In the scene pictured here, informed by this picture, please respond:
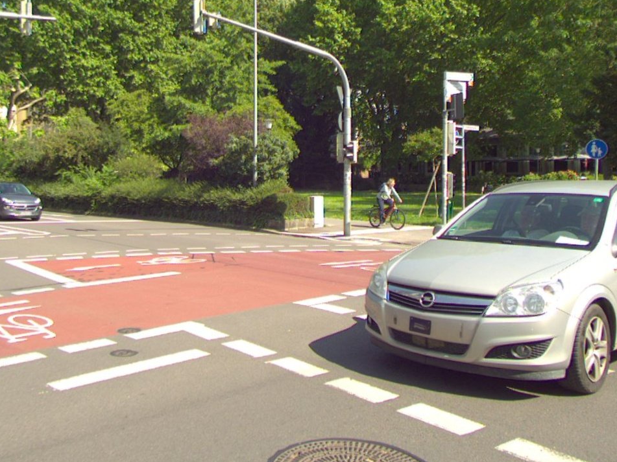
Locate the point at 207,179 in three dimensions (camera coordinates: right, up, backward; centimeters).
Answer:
(-401, 194, -2522)

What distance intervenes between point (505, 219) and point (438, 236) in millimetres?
1354

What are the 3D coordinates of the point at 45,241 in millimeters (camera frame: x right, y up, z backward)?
(-6428, -270, -15171)

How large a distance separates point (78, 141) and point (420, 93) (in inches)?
1622

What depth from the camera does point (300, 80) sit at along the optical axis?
74.3 metres

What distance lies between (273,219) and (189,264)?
1037cm

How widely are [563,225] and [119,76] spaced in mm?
66791

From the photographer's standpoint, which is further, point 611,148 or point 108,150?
point 108,150

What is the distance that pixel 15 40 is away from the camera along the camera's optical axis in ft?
218

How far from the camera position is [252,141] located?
76.8 ft

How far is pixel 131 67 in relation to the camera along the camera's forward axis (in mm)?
70436

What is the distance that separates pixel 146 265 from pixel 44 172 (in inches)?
1022

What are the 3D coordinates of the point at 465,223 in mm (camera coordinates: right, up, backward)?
(1446, 80, -6308)

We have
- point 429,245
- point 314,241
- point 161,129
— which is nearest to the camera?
point 429,245

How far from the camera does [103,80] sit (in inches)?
2618

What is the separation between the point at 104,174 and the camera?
1206 inches

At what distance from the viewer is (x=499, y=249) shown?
208 inches

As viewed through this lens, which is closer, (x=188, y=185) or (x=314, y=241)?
(x=314, y=241)

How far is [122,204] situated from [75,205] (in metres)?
4.43

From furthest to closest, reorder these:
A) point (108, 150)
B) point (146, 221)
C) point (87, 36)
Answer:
point (87, 36)
point (108, 150)
point (146, 221)

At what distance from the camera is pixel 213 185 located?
2434 cm

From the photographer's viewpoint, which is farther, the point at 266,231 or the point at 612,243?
the point at 266,231

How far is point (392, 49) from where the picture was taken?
61.4 metres
